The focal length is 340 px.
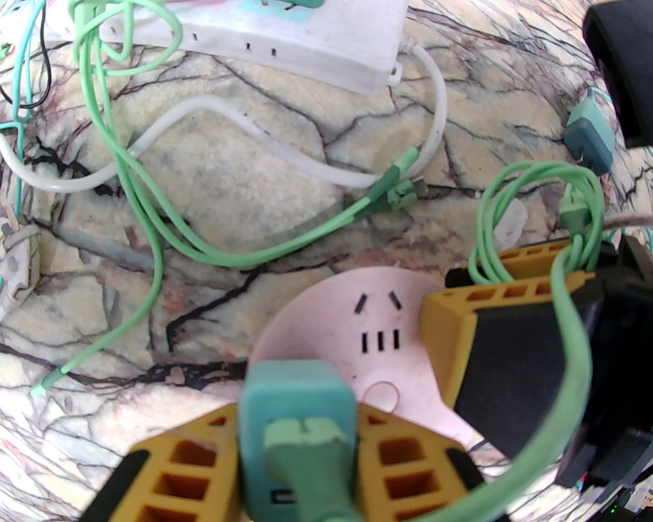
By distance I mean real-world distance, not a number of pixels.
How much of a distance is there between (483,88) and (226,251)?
0.177m

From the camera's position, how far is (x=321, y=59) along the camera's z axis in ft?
0.442

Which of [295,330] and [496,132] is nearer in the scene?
[295,330]

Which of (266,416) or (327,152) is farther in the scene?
(327,152)

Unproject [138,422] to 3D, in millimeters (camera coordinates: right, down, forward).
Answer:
(-78, 84, 137)

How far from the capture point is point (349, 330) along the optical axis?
11.5 cm

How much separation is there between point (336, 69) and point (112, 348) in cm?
16.8

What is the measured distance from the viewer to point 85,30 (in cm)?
9.2

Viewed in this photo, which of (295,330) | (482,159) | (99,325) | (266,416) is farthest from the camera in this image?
(482,159)

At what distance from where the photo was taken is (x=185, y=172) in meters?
0.149

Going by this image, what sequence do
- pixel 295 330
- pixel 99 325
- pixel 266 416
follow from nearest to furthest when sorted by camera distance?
pixel 266 416
pixel 295 330
pixel 99 325

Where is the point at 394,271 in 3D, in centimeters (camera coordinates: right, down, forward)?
(3.5, 0.7, 12.1)

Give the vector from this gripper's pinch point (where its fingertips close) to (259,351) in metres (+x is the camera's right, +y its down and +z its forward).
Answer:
(-0.007, -0.012, 0.019)

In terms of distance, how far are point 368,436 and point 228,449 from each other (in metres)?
0.032

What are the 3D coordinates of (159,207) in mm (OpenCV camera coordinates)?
(-64, -20, 148)

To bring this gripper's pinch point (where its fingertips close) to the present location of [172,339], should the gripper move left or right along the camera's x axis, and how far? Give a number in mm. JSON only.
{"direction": "left", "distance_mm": 51}

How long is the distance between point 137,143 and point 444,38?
0.190m

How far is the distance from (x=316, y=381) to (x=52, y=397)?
161 millimetres

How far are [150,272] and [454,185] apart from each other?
15.4cm

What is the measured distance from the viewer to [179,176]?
14.9 centimetres

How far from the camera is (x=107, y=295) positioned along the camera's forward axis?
0.141 metres

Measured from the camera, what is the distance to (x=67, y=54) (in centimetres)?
15.0

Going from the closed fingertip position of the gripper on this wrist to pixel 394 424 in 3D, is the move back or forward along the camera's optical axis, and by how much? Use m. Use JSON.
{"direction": "back", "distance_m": 0.019}

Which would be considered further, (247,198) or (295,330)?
(247,198)

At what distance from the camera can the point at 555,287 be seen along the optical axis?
0.069 metres

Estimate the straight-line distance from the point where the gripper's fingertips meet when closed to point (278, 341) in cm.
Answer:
2.5

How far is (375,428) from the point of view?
7.2cm
